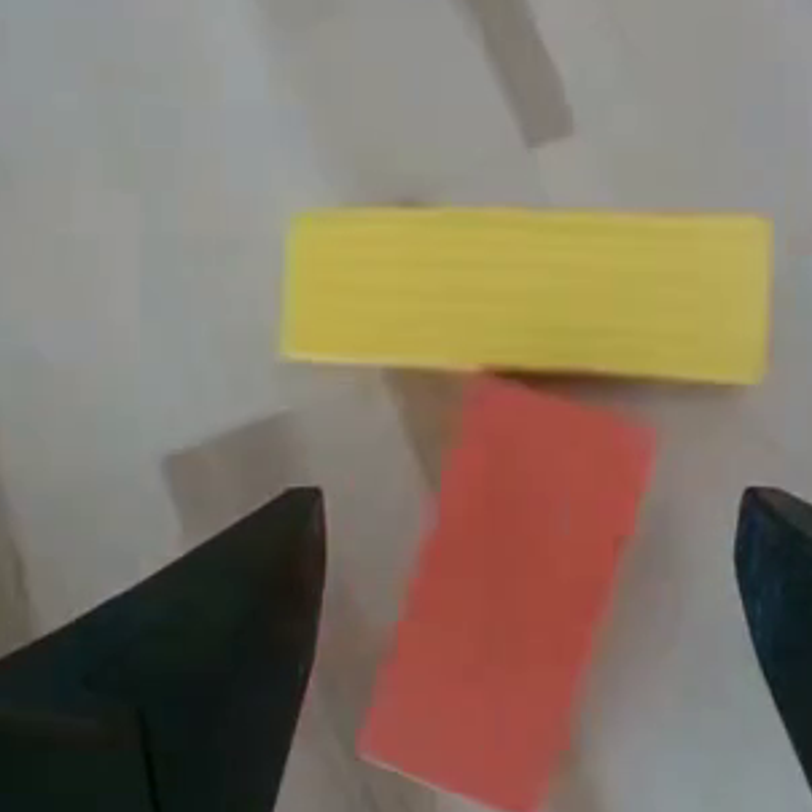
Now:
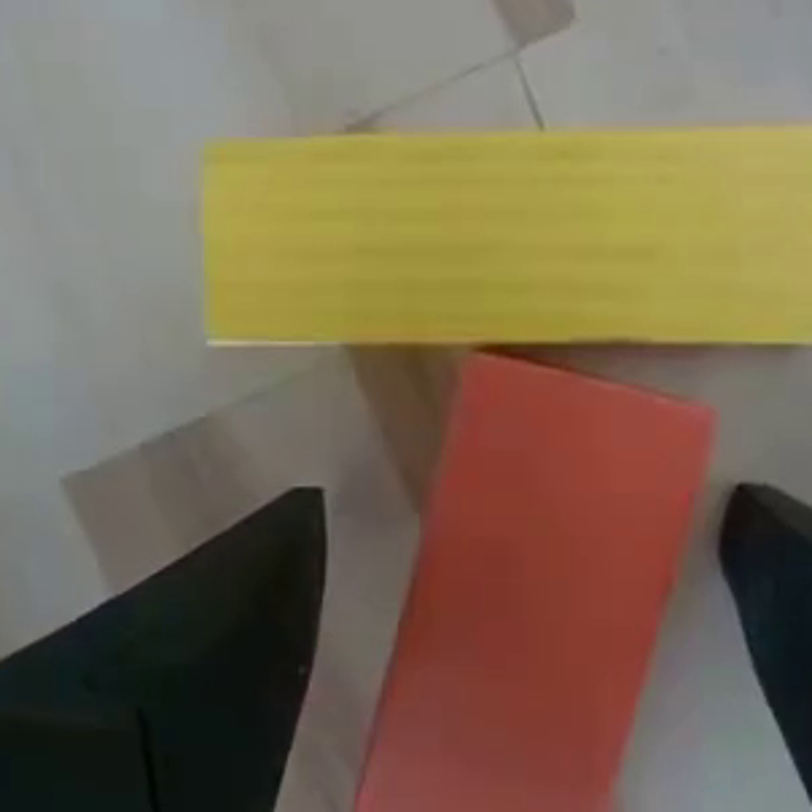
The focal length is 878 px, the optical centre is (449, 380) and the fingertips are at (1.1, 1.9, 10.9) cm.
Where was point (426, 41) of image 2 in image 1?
[460, 141]
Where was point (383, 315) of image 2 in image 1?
[414, 345]
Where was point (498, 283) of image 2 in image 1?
[501, 324]
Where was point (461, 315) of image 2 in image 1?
[471, 347]
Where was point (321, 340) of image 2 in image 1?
[367, 360]
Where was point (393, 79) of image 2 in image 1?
[434, 167]
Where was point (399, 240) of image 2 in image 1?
[428, 286]
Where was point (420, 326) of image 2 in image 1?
[440, 354]
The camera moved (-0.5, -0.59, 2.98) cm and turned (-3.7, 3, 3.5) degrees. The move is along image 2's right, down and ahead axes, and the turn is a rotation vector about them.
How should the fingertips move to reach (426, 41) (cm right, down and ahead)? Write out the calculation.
Match in image 1: (460, 141)
Lens distortion: small
Corrected for the turn = (460, 141) rotated by (3.7, -3, -3.5) degrees = (397, 80)
Shift in y = 80 - 41 = 39 px
Pixels from centre = 80 - 380 = -300 px
Depth = (focal length × move down - pixels from centre × move ahead) / shift = (878 × (-0.59) - (-300) × 2.98) / 39 = (-518.02 - (-894)) / 39 = 375.98 / 39 = 9.6 cm
Right of the camera = (x - centre x) × depth / focal length = (426 - 449) × 9.6 / 878 = -0.3 cm
Down from the camera = (y - centre y) × depth / focal length = (41 - 380) × 9.6 / 878 = -3.7 cm
Offset = (right, down, depth) - fingertips = (-0.3, -3.7, 9.6) - (1.1, 1.9, 10.9) = (-1.4, -5.6, -1.3) cm
If I closed now, would that point be between the fingertips? no
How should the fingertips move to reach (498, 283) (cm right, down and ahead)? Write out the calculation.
Match in image 1: (501, 324)
Lens distortion: small
Corrected for the turn = (501, 324) rotated by (3.7, -3, -3.5) degrees = (450, 265)
Shift in x = 450 - 498 = -48 px
Pixels from centre = 450 - 449 = 1 px
Depth = (focal length × move right - pixels from centre × move ahead) / shift = (878 × (-0.5) - 1 × 2.98) / (-48) = (-439 - 2.98) / (-48) = -441.98 / (-48) = 9.2 cm
Right of the camera = (x - centre x) × depth / focal length = (498 - 449) × 9.2 / 878 = 0.5 cm
Down from the camera = (y - centre y) × depth / focal length = (283 - 380) × 9.2 / 878 = -1.0 cm
Offset = (right, down, depth) - fingertips = (0.5, -1.0, 9.2) - (1.1, 1.9, 10.9) = (-0.6, -2.9, -1.7) cm
If I closed now, would that point be between the fingertips? no
